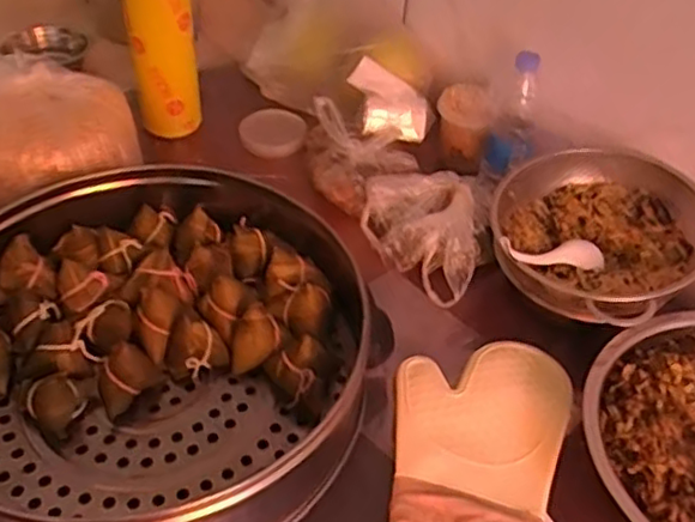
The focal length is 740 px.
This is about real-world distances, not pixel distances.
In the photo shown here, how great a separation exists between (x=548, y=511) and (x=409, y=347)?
0.24 m

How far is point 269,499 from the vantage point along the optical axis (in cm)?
73.7

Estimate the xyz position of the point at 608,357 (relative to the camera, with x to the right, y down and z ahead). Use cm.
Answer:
(27.1, 10.0, 76.8)

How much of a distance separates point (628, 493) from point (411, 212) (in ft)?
1.41

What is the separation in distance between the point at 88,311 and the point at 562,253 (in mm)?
550

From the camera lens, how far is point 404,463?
73.7 centimetres

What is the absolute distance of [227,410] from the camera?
788 mm

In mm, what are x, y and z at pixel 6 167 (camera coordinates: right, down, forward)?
(-411, -114, 891)

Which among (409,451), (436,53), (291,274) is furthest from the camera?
(436,53)

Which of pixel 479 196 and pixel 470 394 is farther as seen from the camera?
pixel 479 196

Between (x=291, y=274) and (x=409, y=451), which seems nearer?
(x=409, y=451)

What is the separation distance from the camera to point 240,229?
35.38 inches

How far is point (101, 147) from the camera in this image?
92.9 centimetres

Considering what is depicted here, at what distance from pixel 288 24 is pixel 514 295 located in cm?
56.1

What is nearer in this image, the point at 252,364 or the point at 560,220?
the point at 252,364

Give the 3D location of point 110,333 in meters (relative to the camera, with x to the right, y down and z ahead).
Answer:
(-0.262, 0.080, 0.819)

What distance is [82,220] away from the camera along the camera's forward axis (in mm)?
911

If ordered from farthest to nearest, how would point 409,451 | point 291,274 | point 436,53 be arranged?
1. point 436,53
2. point 291,274
3. point 409,451

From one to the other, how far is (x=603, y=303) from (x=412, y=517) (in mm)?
302

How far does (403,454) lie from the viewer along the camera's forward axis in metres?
0.75

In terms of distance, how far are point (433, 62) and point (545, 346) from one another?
49.5cm

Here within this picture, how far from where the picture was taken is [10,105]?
3.005 ft

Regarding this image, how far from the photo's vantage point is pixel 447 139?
1.07 m
